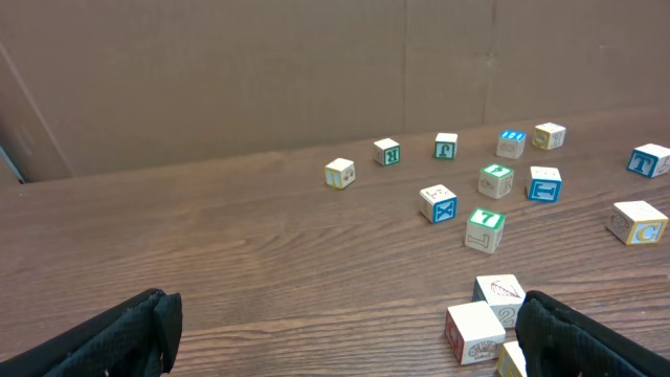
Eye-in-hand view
- Are my fingertips within 30 centimetres of the yellow-faced cube @ 340,172?
= no
- How far away along the pointing direction is the block @ 635,221 from the gripper fingertips? Report lengths in centimetres. Number only.
= 20.0
- Based on this wrist cam shot, is the block @ 635,221 left of where the TCP is now?
= no
